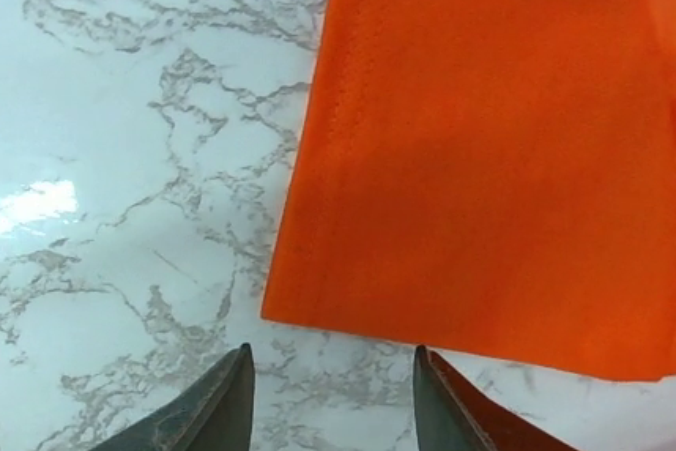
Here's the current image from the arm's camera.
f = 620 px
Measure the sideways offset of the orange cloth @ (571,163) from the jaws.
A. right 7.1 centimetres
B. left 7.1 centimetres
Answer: A
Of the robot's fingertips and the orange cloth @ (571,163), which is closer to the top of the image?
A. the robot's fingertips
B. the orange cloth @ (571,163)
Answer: B
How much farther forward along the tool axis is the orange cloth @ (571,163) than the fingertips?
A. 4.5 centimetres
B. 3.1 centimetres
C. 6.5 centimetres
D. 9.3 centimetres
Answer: C
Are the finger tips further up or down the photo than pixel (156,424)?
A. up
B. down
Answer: A
